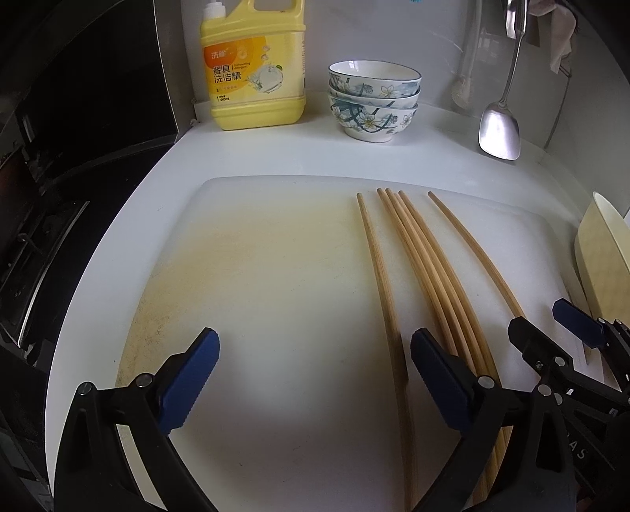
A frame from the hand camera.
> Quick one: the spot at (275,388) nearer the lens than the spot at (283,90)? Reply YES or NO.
YES
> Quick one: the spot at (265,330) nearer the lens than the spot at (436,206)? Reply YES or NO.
YES
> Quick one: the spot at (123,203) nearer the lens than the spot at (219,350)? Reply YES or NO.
NO
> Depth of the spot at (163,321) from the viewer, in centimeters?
12.1
